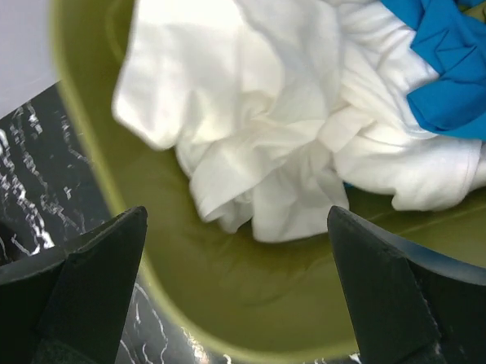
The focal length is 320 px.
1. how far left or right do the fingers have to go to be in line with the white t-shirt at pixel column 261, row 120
1.7 cm to the right
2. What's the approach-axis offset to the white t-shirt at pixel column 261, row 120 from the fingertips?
8.6 cm
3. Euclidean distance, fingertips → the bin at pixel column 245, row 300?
10.1 cm
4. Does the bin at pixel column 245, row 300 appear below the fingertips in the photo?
yes
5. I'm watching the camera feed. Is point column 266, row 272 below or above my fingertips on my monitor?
below
